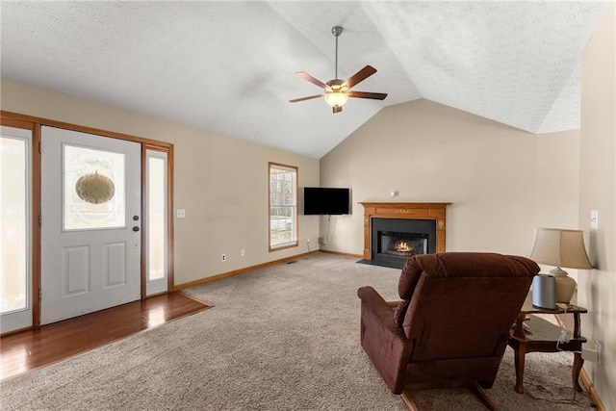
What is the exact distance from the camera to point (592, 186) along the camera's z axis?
1963 mm

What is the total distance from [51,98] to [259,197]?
11.1 ft

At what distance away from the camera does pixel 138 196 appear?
3783mm

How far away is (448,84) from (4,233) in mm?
5632

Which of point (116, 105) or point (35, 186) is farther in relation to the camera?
point (116, 105)

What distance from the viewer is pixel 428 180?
5.75 metres

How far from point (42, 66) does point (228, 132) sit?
249cm

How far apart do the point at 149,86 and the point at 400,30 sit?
2972 mm

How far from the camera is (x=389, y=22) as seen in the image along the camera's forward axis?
9.32 ft

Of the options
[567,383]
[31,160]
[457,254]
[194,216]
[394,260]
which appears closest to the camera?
[457,254]

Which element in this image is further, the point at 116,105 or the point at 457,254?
the point at 116,105

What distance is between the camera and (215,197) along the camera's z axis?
4805 mm

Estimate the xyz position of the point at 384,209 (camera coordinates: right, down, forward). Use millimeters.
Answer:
(1711, 86, 6215)

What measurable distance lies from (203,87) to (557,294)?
4.25m

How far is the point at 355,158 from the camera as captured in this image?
6.73 m

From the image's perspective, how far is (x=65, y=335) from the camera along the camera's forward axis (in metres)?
2.80

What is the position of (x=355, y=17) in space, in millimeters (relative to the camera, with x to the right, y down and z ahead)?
(507, -1998, 2959)

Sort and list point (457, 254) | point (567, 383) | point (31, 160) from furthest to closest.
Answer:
point (31, 160) → point (567, 383) → point (457, 254)

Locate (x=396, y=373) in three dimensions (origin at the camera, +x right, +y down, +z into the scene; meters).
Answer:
(0.57, 1.10, 1.81)

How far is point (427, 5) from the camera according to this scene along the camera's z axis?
2.33 metres

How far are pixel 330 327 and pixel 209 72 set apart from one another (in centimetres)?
339

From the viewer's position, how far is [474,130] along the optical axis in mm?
5227

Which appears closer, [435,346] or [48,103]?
[435,346]
